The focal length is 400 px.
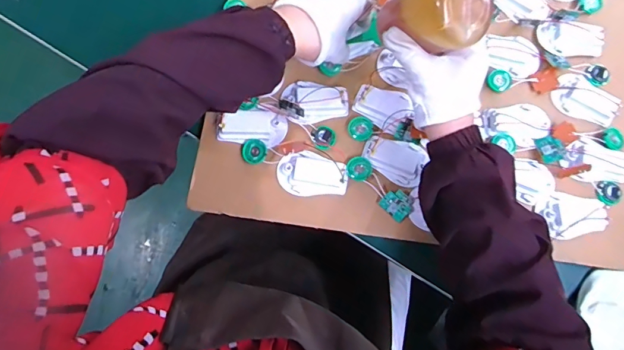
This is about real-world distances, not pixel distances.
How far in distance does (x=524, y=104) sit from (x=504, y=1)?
0.137 metres

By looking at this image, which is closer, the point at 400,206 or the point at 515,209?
the point at 515,209

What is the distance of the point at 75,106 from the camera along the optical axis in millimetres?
295

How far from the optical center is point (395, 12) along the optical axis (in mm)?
357

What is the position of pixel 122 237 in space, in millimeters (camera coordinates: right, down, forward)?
(-528, 175, 1114)

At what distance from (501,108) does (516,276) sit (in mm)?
235

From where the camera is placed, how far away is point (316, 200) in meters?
0.458

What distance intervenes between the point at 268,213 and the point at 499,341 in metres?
0.253

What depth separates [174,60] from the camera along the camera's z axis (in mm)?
329

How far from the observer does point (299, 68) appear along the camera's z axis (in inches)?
19.41

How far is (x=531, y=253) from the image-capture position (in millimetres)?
338

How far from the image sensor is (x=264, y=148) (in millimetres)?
453

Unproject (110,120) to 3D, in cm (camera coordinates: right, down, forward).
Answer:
(-15.1, -4.1, 29.9)

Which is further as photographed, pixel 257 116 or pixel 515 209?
pixel 257 116

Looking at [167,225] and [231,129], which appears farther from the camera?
[167,225]

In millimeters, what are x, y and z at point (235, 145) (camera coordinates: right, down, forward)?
(-88, -34, 462)

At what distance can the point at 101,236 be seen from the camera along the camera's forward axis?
11.56 inches

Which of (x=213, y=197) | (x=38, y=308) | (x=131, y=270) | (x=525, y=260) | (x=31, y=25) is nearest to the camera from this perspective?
(x=38, y=308)

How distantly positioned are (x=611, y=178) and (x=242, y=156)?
441mm

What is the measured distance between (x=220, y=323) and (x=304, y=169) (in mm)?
193

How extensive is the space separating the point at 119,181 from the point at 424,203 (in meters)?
0.275

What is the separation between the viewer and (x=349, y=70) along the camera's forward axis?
492 mm

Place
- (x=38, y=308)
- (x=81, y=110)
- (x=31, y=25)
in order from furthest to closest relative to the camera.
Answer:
(x=31, y=25), (x=81, y=110), (x=38, y=308)
